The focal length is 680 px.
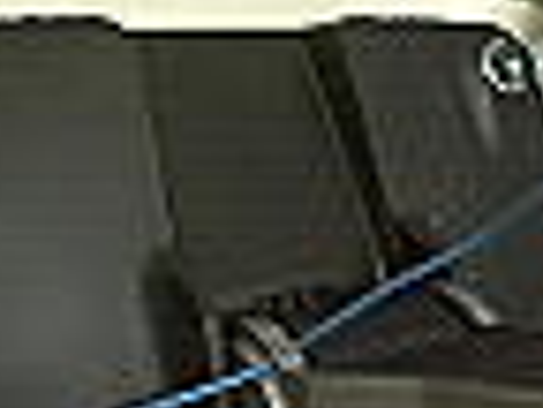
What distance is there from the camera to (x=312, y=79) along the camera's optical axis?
625mm

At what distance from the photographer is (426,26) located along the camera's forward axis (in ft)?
2.154

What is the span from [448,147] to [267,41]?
18.9cm

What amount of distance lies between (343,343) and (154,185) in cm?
17.2

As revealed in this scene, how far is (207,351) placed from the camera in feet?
1.412

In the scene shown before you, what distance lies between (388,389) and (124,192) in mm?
225

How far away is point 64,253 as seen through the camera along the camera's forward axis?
0.451 m

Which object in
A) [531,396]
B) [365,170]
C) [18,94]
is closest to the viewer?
[531,396]

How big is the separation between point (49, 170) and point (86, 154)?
0.094 feet

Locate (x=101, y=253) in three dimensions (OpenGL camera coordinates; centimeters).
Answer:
(-11.6, -3.3, -45.9)

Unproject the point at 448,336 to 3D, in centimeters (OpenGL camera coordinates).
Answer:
(10.9, -8.2, -44.5)

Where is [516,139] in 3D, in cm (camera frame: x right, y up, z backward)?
(23.1, 6.2, -67.1)

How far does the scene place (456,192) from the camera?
61.4cm

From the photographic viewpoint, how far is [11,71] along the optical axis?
0.466 m

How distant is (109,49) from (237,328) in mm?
230

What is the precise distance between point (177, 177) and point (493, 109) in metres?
0.321

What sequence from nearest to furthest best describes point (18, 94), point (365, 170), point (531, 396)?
point (531, 396) < point (18, 94) < point (365, 170)

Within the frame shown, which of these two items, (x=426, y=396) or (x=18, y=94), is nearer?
(x=426, y=396)

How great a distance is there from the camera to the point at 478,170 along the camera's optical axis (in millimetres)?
635

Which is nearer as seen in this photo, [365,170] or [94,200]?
[94,200]

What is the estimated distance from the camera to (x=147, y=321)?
45.5 centimetres

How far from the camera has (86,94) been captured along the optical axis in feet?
1.592
